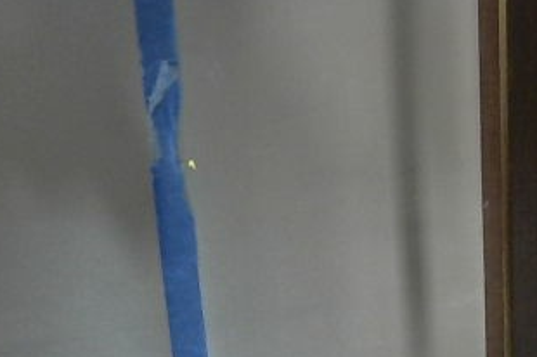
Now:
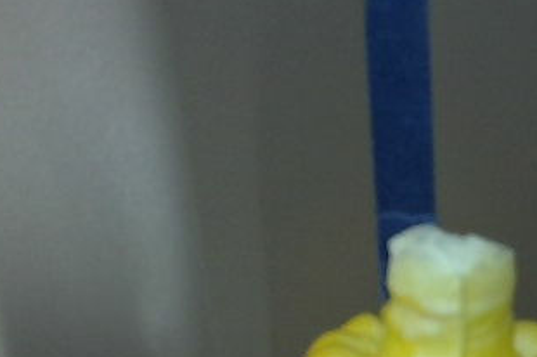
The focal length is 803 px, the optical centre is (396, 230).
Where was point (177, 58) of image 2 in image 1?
out of view
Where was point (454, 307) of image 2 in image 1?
out of view
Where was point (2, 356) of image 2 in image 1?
out of view
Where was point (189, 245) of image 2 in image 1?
out of view
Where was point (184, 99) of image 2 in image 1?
out of view
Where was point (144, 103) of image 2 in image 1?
out of view
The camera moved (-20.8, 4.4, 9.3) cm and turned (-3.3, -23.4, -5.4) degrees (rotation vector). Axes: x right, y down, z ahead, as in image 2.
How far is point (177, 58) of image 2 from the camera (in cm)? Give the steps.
Match in image 1: out of view, so can't triangulate
Depth by eye ≈ 12.7 cm
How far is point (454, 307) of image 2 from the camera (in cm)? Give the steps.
Match in image 1: out of view, so can't triangulate
Depth by eye ≈ 10.5 cm
